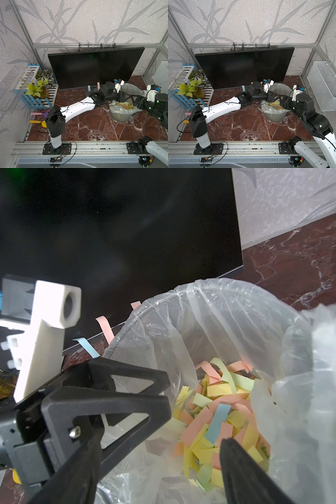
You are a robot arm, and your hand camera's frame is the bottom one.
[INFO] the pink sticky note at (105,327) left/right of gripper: Left.
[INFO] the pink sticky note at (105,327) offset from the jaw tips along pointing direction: 29.9 cm.
